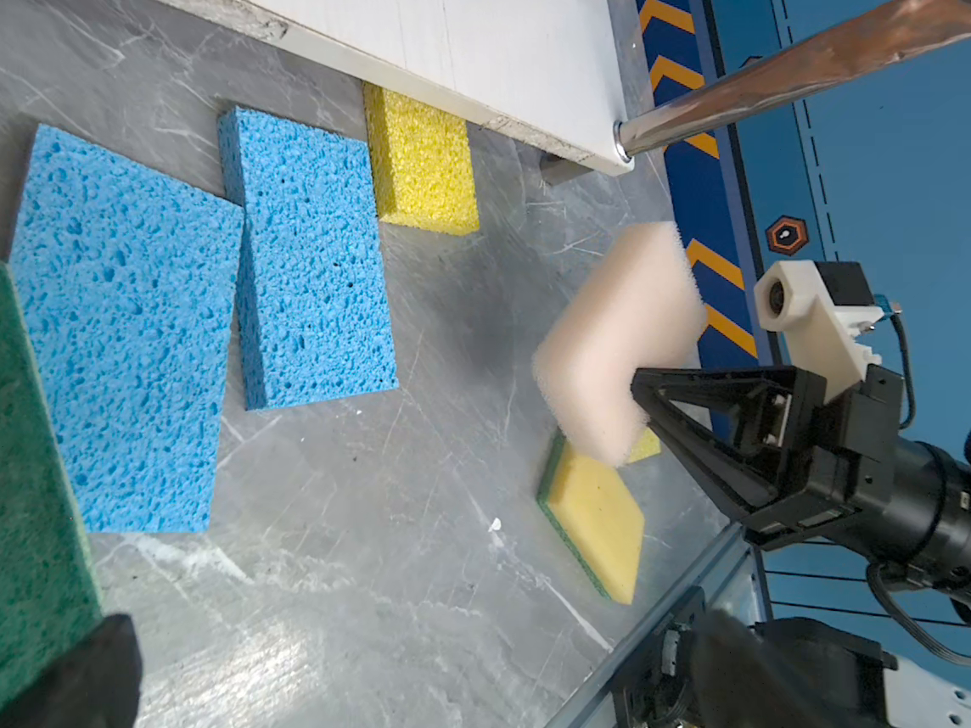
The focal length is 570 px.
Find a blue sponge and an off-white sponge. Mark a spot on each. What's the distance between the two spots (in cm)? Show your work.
Blue sponge: at (127, 242), depth ≈ 20.1 cm
Off-white sponge: at (631, 323), depth ≈ 28.4 cm
Offset across the image ≈ 21.0 cm
Depth offset = 28.4 - 20.1 = 8.3 cm
Total distance = sqrt(offset across the image^2 + depth offset^2) = sqrt(21.0^2 + 8.3^2) = 22.6 cm
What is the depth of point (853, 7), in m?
0.67
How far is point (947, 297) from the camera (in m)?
0.61
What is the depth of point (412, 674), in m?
0.28
